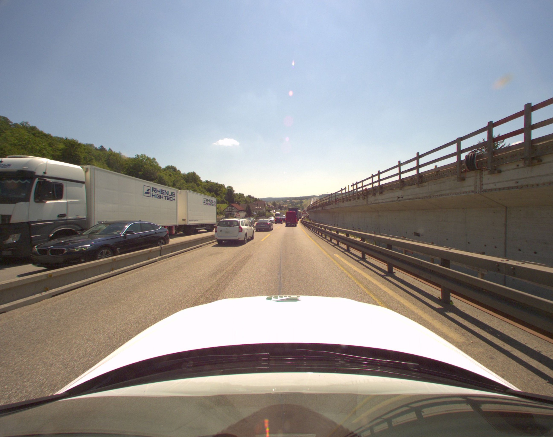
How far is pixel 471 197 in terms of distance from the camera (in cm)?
811

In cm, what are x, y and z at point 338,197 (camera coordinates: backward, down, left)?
(-2701, -252, -757)

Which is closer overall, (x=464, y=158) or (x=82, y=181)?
(x=464, y=158)

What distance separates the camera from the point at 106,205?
10265 mm

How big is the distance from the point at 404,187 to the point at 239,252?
33.1ft

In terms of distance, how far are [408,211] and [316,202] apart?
34.6m

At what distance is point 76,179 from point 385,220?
19051mm

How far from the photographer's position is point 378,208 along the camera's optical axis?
670 inches

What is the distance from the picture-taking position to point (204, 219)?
72.6 ft

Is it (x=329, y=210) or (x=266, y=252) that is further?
(x=329, y=210)

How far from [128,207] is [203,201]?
1033 centimetres

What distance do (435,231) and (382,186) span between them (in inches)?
186

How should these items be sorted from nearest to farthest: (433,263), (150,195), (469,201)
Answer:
(433,263) < (469,201) < (150,195)

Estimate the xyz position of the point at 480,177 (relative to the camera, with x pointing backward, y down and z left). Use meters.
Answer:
(-7.42, -1.41, -7.19)

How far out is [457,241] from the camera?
9798 mm

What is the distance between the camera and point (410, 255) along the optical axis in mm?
4129

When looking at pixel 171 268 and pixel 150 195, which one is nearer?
pixel 171 268

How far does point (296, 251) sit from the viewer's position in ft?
30.1

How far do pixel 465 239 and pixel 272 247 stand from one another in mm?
8868

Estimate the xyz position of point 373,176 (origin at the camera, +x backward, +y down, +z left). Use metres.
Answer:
(-15.92, -3.13, -7.16)

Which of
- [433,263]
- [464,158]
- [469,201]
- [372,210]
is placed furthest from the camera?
[372,210]

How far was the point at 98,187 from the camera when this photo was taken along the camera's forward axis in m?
9.87

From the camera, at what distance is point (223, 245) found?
11813 mm
